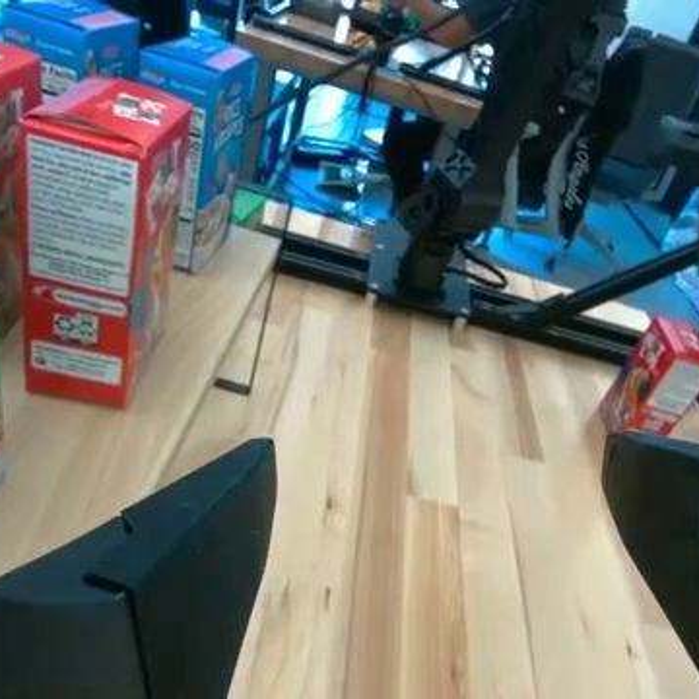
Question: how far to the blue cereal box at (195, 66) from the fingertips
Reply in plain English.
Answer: The distance from the fingertips to the blue cereal box at (195, 66) is 293 mm.

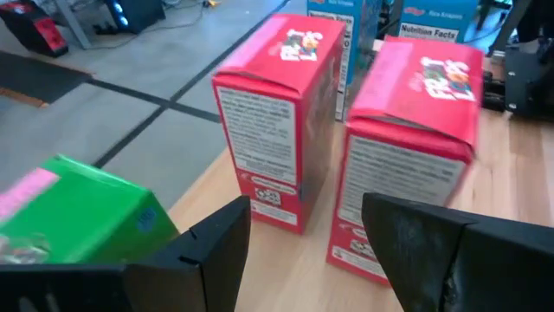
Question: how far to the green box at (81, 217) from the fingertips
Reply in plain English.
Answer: The distance from the fingertips to the green box at (81, 217) is 73 mm.

